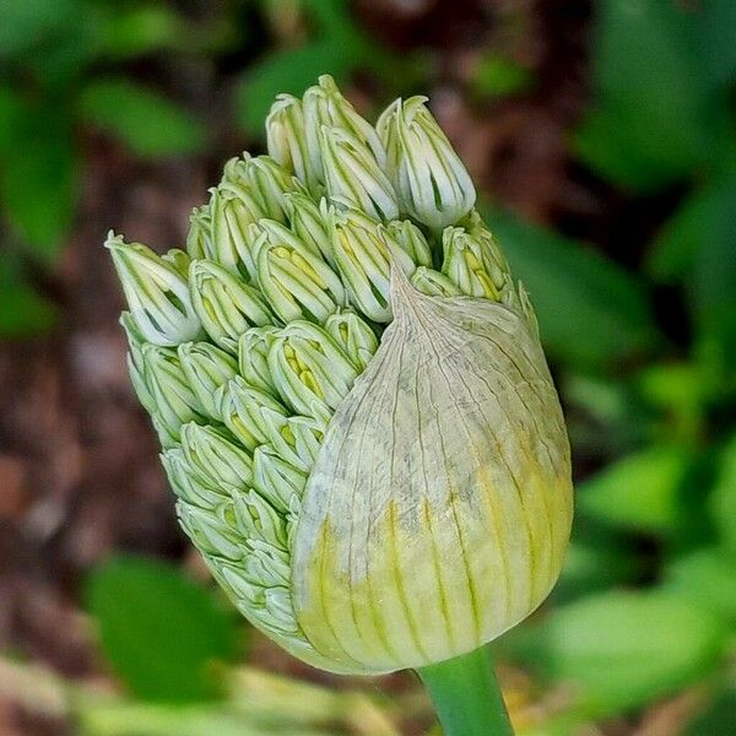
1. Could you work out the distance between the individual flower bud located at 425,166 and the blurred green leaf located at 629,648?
about 13.3 centimetres
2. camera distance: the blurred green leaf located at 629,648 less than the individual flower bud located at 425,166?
no
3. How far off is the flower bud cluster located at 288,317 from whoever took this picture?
about 15.2 centimetres
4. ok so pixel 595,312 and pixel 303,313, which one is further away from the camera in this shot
pixel 595,312
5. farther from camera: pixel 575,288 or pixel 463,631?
pixel 575,288
